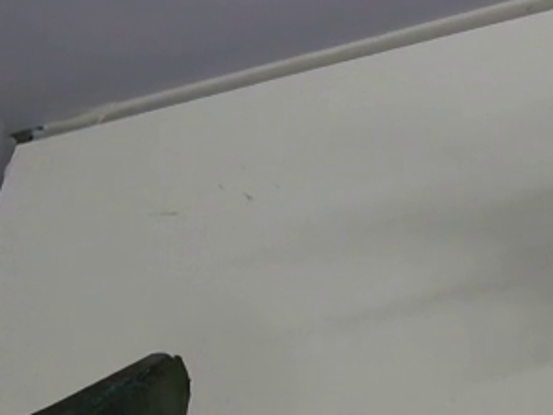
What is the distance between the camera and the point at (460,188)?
42.1 centimeters
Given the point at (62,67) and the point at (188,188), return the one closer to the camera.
the point at (188,188)
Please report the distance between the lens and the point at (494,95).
48.1 centimeters
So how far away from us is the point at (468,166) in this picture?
43.5 centimeters
